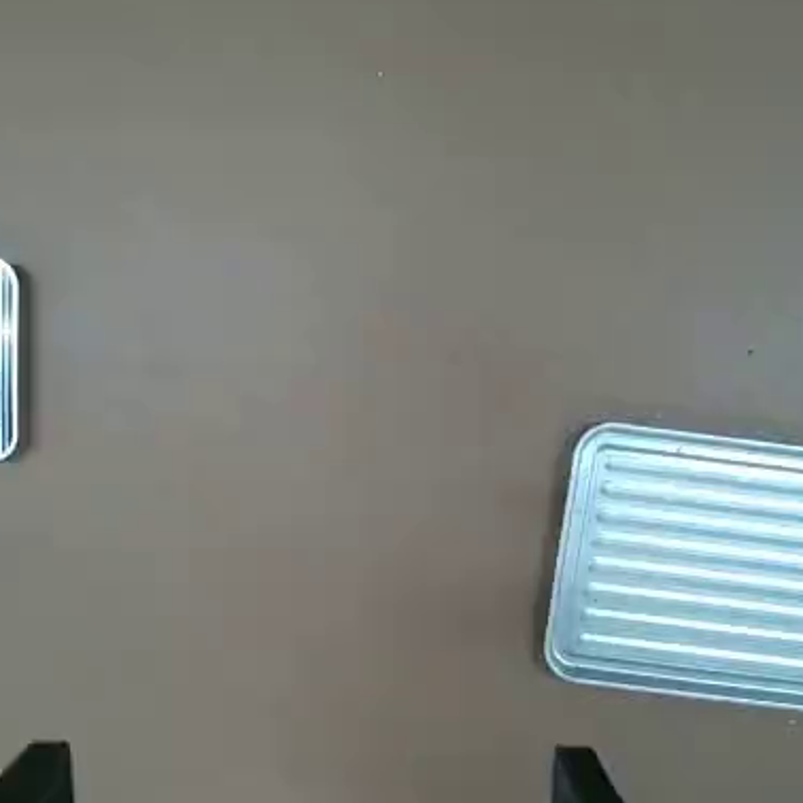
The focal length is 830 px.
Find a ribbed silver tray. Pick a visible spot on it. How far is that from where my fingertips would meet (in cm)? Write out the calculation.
Where the fingertips would meet: at (318, 759), depth: about 15.6 cm
Ribbed silver tray: at (729, 570), depth: about 62.5 cm
Forward = object depth - fingertip depth = 62.5 - 15.6 = 46.9 cm
Right of the fingertips: about 28.8 cm
Down from the fingertips: about 0.9 cm
Distance = sqrt(forward^2 + right^2 + down^2) = sqrt(46.9^2 + 28.8^2 + 0.9^2) = 55.0 cm
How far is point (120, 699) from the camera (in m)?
0.650
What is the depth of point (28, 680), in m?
0.650
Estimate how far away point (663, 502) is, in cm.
61.4
